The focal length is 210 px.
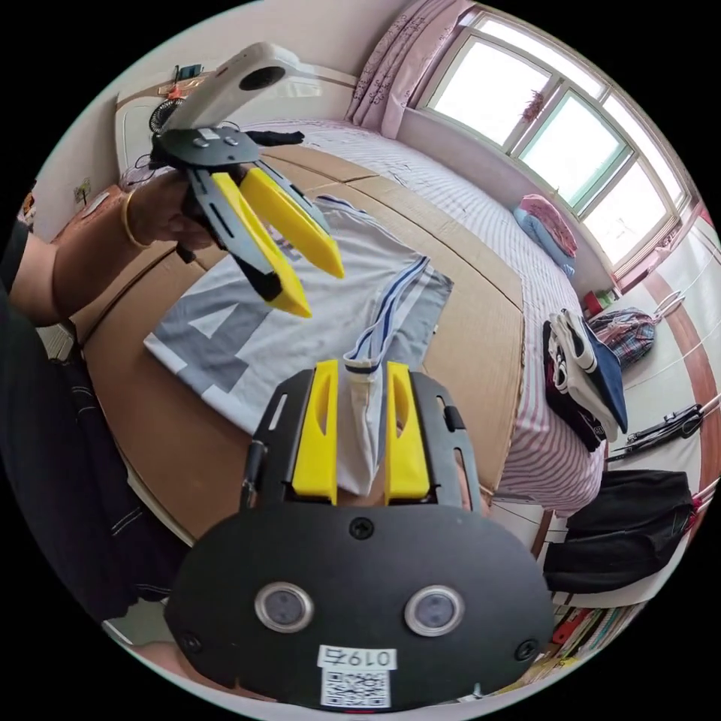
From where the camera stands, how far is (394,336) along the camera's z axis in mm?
409

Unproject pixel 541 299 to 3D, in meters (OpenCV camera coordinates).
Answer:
(0.998, -0.365, 0.871)

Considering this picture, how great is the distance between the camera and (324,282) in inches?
15.84

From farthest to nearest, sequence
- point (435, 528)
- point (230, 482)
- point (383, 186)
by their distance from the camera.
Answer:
1. point (383, 186)
2. point (230, 482)
3. point (435, 528)

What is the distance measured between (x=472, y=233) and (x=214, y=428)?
1.17 m

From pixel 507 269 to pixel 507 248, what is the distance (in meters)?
0.41

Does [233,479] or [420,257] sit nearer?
[233,479]

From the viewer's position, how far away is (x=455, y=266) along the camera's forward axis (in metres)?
0.61

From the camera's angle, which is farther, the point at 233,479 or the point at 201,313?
the point at 201,313

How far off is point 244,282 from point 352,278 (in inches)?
8.74

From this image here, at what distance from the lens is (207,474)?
23.8cm

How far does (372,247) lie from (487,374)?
1.380 ft

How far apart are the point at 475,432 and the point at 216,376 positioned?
1.614ft

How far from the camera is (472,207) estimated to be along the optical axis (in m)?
1.13

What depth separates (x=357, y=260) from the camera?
44.7 centimetres

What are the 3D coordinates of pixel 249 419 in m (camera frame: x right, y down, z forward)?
(-0.164, 0.079, 0.279)

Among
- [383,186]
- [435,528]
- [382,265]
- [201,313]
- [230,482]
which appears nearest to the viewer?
[435,528]

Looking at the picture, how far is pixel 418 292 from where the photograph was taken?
483mm

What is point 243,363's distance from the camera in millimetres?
307

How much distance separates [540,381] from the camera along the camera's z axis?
0.57 meters

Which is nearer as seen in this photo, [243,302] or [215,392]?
[215,392]

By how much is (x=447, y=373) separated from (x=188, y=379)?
0.48 metres

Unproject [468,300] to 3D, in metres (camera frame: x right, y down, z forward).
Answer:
(0.315, -0.192, 0.554)
